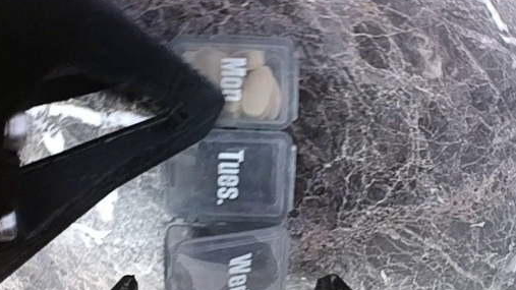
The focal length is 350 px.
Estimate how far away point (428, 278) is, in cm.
12.3
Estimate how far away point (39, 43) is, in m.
0.04
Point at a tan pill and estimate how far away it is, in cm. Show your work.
Position in the image: (260, 82)
Endpoints: (250, 116), (266, 65)
Span in the image = sqrt((266 - 250)^2 + (116 - 65)^2) = 53 px
Real span: about 1.6 cm
Depth = focal length * real span / span in the image = 350 * 1.6 / 53 = 10.6 cm
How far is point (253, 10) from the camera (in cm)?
12.6
